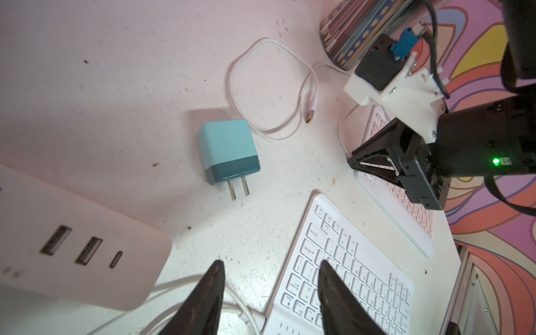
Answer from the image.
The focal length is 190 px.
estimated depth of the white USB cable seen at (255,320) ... 6.3 inches
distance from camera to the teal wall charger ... 5.7 inches
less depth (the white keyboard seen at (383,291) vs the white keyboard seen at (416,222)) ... The white keyboard seen at (383,291)
